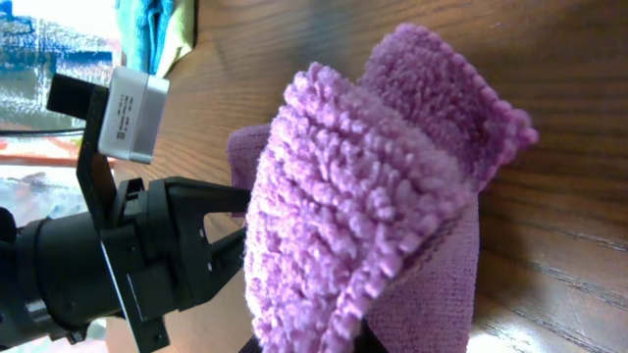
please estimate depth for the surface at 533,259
around 0.114 meters
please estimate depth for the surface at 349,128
around 0.068 meters
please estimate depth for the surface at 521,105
around 0.118 meters
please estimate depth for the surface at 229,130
around 0.299 meters
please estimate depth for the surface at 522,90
around 0.118 meters
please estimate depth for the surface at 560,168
around 0.109 meters
